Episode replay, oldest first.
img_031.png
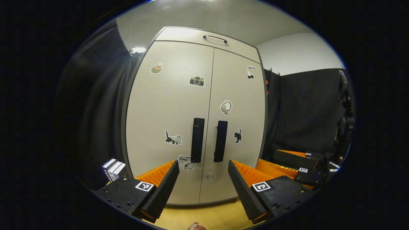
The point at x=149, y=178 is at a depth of 8.3 cm.
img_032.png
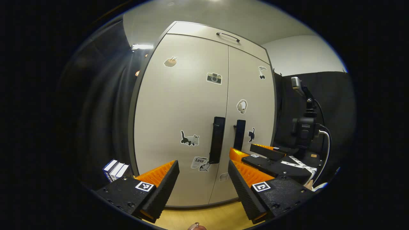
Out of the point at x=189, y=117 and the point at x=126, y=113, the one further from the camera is the point at x=126, y=113.
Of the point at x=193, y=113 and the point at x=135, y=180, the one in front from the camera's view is the point at x=135, y=180.
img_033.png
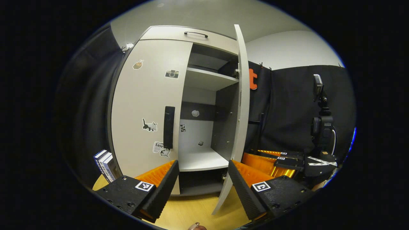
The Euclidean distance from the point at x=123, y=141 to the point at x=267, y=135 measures 128.1 cm.
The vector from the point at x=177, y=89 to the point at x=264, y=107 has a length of 103.5 cm.
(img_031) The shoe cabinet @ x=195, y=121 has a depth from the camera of 26.4 cm.
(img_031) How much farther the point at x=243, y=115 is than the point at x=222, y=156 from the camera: 5.3 cm.
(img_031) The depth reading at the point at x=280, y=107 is 97.3 cm.
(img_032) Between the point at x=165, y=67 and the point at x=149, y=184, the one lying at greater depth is the point at x=165, y=67.
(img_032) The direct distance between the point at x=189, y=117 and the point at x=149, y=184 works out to 20.9 cm.
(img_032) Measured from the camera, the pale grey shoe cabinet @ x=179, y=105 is 25.3 cm away.
